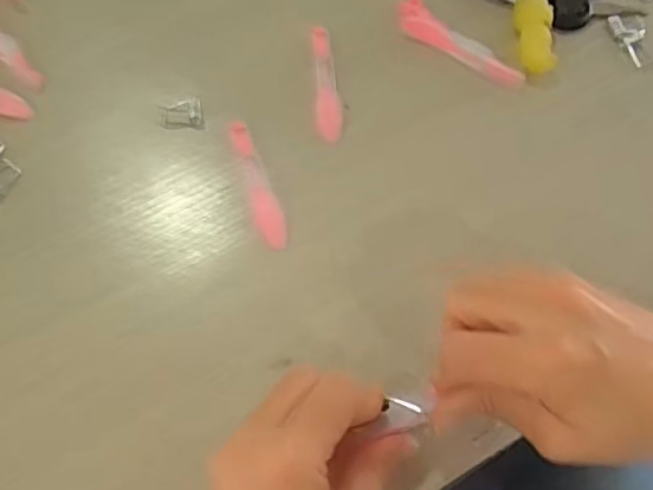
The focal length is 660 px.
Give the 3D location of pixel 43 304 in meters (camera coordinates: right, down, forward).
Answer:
(-0.144, 0.030, 0.338)

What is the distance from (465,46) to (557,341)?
223mm

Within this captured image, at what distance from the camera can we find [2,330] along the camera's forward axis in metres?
0.333

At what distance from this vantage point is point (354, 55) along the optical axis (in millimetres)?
396

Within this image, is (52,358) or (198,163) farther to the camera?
(198,163)

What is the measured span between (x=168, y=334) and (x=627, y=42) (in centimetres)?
32.0

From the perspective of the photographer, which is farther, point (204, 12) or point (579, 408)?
point (204, 12)

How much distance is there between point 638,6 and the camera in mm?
416

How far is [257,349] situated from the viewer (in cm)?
32.7

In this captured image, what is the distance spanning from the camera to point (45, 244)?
0.349 metres

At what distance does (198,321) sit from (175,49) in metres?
0.175

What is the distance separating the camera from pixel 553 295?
0.812 feet

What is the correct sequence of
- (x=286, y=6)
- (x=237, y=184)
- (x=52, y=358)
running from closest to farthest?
(x=52, y=358)
(x=237, y=184)
(x=286, y=6)

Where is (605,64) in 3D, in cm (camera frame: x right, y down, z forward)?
(16.7, -10.8, 39.7)

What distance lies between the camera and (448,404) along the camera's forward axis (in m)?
0.279

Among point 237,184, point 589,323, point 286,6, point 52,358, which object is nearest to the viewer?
point 589,323

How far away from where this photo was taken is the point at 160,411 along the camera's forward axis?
31.6cm

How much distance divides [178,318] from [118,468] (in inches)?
2.91

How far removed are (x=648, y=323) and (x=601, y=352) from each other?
0.036m

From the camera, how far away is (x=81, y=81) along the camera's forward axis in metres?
0.393

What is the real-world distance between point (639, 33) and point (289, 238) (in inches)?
9.87

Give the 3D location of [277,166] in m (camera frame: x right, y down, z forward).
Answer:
(-0.027, -0.044, 0.370)
